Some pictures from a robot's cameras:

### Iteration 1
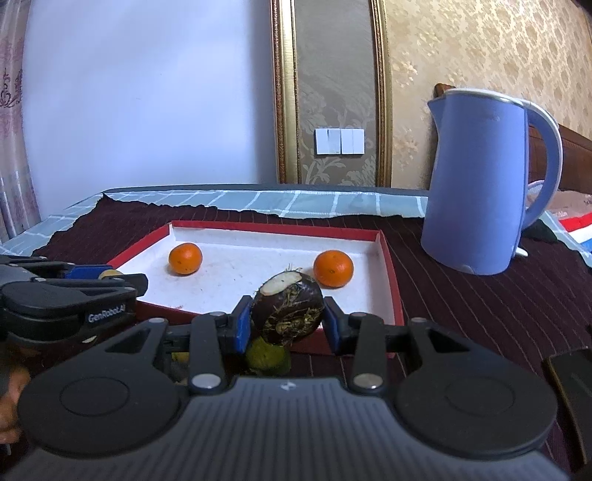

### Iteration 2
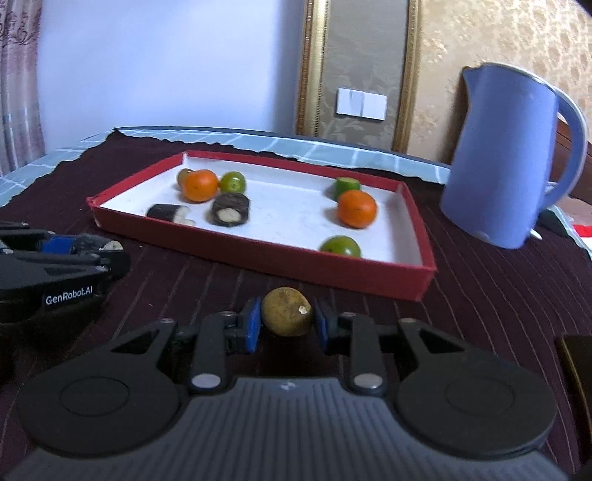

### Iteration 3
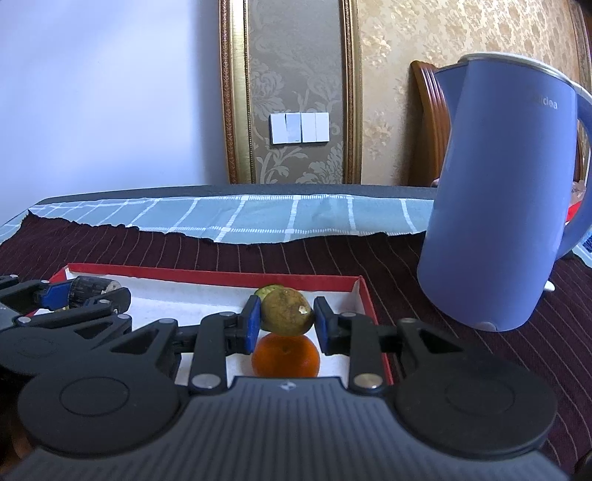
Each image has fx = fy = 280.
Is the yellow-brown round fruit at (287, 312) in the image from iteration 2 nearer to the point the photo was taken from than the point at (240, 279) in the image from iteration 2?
Yes.
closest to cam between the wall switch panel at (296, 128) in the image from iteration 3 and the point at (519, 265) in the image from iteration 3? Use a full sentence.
Between the wall switch panel at (296, 128) in the image from iteration 3 and the point at (519, 265) in the image from iteration 3, the lens is nearest to the point at (519, 265) in the image from iteration 3.
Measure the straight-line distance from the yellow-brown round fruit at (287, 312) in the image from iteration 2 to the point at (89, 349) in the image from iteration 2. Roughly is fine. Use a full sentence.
The estimated distance from the point at (89, 349) in the image from iteration 2 to the yellow-brown round fruit at (287, 312) in the image from iteration 2 is 0.13m.
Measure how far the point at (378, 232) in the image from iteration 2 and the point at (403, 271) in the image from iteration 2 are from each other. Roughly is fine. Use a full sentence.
The distance from the point at (378, 232) in the image from iteration 2 to the point at (403, 271) in the image from iteration 2 is 0.11m.
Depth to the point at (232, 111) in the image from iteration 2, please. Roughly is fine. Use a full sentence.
Measured from the camera, the point at (232, 111) in the image from iteration 2 is 0.94m away.
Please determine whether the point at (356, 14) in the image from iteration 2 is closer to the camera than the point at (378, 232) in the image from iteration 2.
No.
